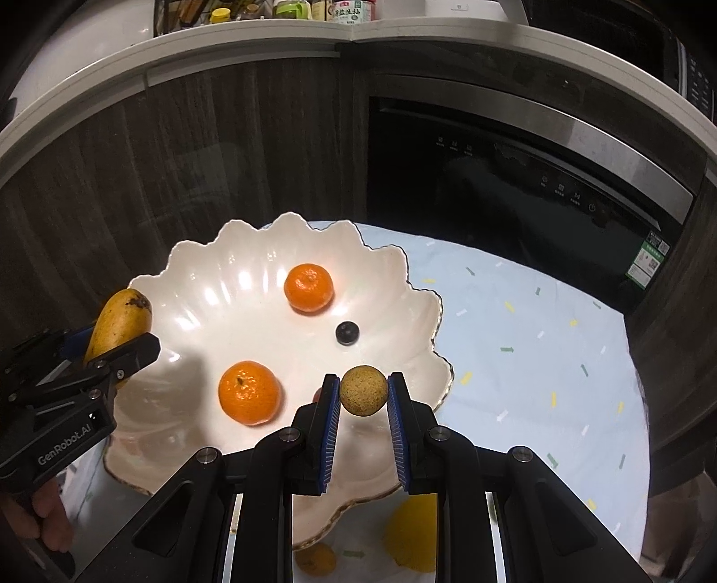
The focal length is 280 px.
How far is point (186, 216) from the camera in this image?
37.2 cm

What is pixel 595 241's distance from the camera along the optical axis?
28.9cm

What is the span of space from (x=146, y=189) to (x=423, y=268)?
0.417m

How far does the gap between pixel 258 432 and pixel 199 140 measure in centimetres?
41.0

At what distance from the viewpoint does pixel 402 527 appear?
0.116 meters

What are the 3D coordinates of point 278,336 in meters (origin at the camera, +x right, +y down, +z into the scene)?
(-0.077, 0.025, 0.246)

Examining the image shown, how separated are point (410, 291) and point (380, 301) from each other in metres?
0.034

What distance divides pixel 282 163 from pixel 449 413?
48.5cm

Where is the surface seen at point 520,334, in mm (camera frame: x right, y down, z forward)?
(165, 26, 254)

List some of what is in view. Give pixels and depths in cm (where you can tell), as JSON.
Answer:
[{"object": "mango", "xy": [118, 320]}, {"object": "small round brownish fruit", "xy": [362, 389], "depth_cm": 10.6}, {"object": "scalloped white bowl", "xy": [192, 264], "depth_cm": 24.1}, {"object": "blueberry", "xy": [347, 333], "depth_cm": 23.4}]

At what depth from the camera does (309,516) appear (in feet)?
0.373

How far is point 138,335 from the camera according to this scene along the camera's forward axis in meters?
0.123

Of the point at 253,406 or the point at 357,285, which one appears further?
the point at 357,285

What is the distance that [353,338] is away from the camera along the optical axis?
0.236 m

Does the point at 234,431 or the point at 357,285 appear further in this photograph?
the point at 357,285

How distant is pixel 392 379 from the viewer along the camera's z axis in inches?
4.37

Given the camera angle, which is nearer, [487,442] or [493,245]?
[487,442]

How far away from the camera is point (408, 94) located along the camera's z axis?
0.375 m
